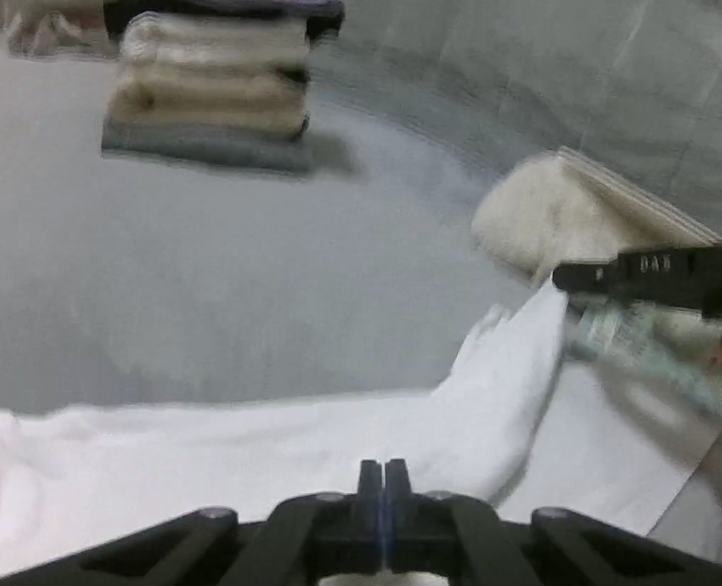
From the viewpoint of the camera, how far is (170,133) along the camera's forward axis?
449 mm

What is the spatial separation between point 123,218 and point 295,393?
19.6 cm

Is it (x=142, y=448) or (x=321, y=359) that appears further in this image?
(x=321, y=359)

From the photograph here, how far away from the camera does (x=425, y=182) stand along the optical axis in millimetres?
600

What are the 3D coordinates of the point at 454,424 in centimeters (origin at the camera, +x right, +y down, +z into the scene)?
(4.4, 6.1, 24.0)

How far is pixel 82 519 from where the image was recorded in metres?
0.14

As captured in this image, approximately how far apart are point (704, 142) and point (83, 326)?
2.223 feet

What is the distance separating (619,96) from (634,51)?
7.7cm

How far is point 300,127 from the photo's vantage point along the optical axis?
0.51m

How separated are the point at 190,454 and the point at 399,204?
14.80 inches

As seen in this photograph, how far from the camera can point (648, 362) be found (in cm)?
36.9

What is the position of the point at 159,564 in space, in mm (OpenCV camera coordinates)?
(-32, 42, 71)

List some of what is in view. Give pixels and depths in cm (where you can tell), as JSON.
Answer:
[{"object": "white garment", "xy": [217, 449], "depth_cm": 19.0}, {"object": "sleeve", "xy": [509, 364]}, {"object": "bed", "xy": [104, 273], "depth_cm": 27.6}]

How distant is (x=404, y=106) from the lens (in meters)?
0.82

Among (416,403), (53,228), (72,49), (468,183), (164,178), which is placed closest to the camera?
(416,403)

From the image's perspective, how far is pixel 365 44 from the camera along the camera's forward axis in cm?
90.9

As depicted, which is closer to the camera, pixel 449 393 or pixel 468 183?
pixel 449 393

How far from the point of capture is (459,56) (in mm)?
783
